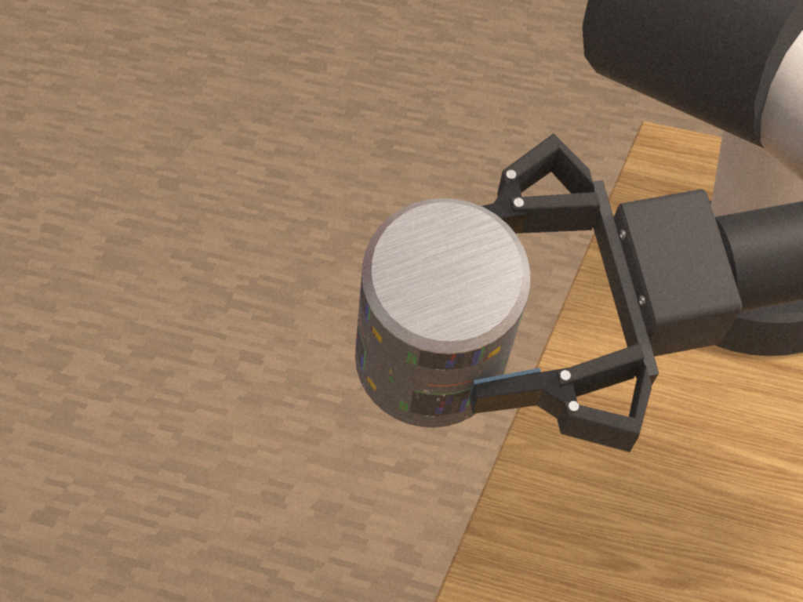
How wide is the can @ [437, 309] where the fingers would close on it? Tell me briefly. The can @ [437, 309]: about 71 mm.
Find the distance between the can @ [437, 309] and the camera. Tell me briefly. About 748 mm from the camera.
